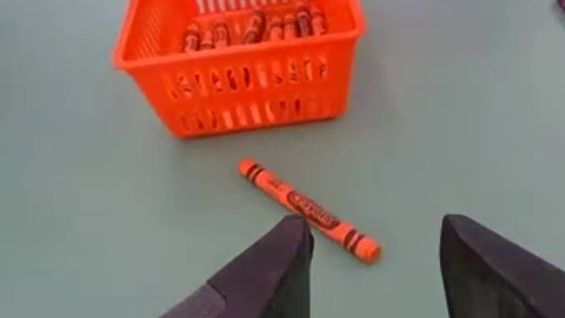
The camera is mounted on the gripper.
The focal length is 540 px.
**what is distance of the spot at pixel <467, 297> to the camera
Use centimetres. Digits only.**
8.8

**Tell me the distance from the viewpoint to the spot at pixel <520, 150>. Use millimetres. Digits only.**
305

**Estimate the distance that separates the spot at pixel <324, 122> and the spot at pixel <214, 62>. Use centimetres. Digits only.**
8.8

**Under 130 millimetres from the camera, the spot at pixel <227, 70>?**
nope

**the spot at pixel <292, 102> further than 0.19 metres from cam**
yep

